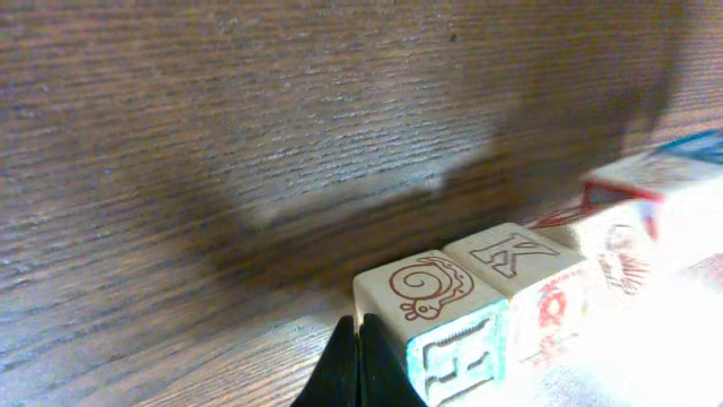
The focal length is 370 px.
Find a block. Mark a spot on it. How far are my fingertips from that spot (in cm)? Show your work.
Where the fingertips would meet: at (359, 334), depth ≈ 9.5 cm
Block: at (441, 310), depth ≈ 8.9 cm
Forward = object depth - fingertip depth = 8.9 - 9.5 = -0.6 cm
Right of the fingertips ≈ 2.0 cm
Down from the fingertips ≈ -0.8 cm
Total distance = √(forward² + right² + down²) = √((-0.6)² + 2.0² + (-0.8)²) = 2.2 cm
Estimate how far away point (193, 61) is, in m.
0.074
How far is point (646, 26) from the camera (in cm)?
14.6
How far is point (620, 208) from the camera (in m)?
0.115
